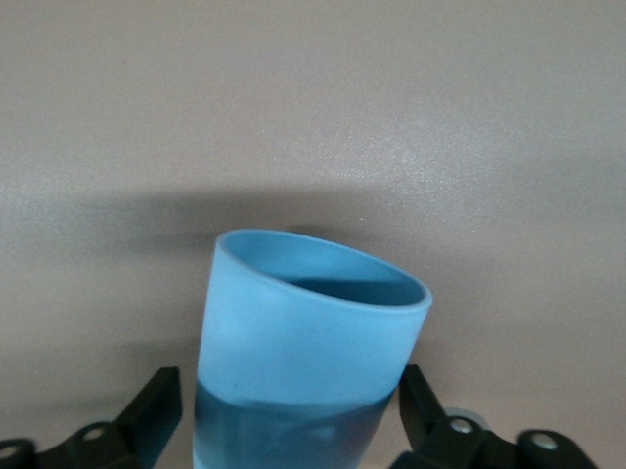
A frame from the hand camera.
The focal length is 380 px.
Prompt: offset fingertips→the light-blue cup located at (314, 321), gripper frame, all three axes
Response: Right: 1.0 cm; up: 4.3 cm; back: 5.6 cm

